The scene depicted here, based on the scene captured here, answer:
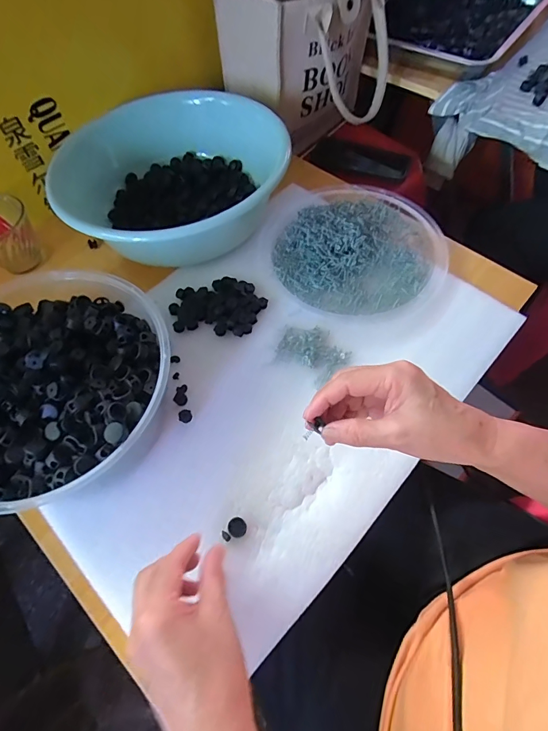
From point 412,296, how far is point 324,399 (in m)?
0.25

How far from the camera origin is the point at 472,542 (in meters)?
0.41

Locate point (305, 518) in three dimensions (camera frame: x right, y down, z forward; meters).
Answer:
(0.032, 0.153, 0.395)

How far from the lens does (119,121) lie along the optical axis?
56.7 centimetres

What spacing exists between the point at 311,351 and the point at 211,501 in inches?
7.87

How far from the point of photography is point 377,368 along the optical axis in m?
0.31

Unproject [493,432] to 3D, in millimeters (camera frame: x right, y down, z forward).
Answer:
(168, 51, 301)

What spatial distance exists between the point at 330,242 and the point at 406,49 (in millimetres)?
403

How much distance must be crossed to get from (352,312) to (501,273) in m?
0.22

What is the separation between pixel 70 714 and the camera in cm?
73.7

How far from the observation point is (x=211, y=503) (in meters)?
0.41

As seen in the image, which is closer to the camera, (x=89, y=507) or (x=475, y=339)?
(x=89, y=507)

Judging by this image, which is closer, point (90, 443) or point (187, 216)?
point (90, 443)

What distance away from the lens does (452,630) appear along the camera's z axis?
339 millimetres

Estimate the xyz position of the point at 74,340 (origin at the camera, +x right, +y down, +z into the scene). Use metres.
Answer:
(-0.206, -0.026, 0.406)

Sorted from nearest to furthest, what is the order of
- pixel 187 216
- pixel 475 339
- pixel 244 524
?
pixel 244 524 < pixel 475 339 < pixel 187 216

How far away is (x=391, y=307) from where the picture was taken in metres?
0.49

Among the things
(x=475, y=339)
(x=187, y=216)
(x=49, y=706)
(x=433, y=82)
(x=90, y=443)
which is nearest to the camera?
(x=90, y=443)

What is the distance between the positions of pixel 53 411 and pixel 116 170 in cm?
41.2

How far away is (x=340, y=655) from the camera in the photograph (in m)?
0.38

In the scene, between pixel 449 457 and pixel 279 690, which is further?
pixel 279 690

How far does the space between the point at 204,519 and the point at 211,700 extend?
16.5 centimetres

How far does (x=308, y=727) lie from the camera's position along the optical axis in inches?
13.82
